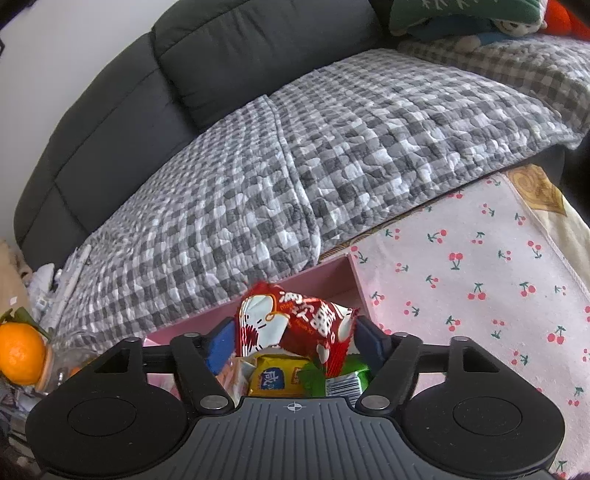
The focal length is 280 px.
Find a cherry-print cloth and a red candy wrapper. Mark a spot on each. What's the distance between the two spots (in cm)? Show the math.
Cherry-print cloth: at (472, 265), depth: about 18.8 cm
Red candy wrapper: at (310, 327), depth: about 12.5 cm
Gap across the image: about 13.7 cm
Depth gap = 18.8 - 12.5 = 6.3 cm
Total distance = sqrt(gap across the image^2 + depth gap^2) = sqrt(13.7^2 + 6.3^2) = 15.1 cm
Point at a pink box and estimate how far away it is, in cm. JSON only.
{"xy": [332, 280], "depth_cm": 21.7}
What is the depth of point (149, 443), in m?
0.039
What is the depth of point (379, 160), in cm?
23.7
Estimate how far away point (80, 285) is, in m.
0.531
